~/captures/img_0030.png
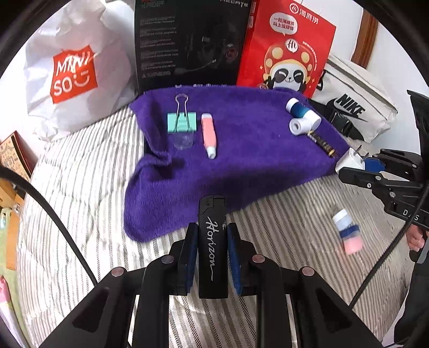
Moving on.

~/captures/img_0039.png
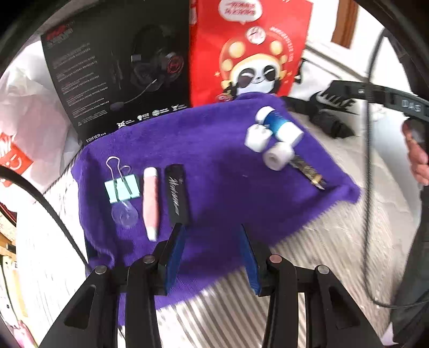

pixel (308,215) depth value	15.7 cm.
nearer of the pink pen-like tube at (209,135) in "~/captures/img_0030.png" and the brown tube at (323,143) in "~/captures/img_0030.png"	The pink pen-like tube.
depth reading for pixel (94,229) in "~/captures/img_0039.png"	13.2 cm.
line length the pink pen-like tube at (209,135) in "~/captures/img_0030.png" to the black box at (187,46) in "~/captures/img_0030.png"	19.4 cm.
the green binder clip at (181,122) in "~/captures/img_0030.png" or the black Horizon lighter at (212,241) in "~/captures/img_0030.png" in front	The black Horizon lighter.
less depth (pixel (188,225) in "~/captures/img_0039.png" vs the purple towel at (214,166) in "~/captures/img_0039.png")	Pixel (188,225) in "~/captures/img_0039.png".
